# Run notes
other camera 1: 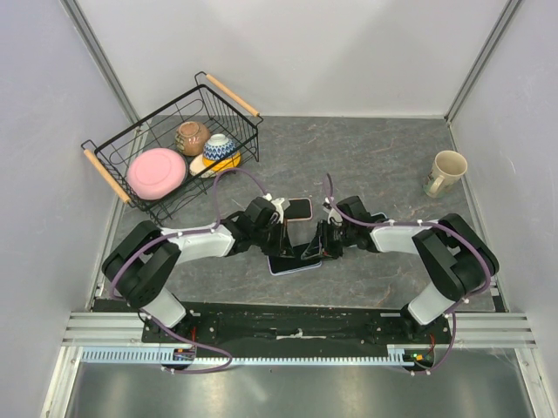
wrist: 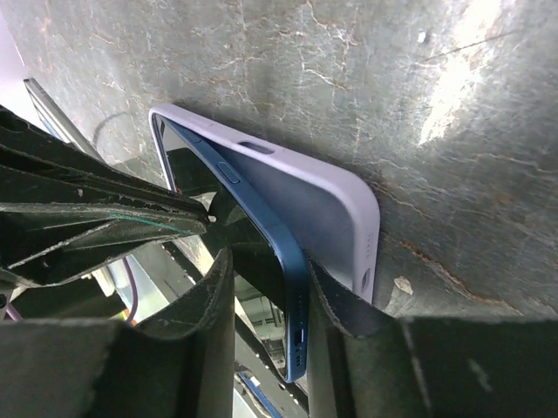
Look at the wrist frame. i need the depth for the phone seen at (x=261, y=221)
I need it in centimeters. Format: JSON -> {"result_cm": 11.6}
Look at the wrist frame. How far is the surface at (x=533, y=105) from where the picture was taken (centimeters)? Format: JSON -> {"result_cm": 6.9}
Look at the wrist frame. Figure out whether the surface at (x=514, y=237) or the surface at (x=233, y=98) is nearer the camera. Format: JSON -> {"result": "surface at (x=514, y=237)"}
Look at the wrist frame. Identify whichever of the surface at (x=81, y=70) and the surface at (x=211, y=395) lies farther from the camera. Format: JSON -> {"result": "surface at (x=81, y=70)"}
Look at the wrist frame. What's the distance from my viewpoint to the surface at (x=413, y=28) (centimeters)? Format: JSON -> {"result_cm": 8.0}
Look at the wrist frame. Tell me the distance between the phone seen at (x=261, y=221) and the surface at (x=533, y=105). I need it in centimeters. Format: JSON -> {"result_cm": 7.9}
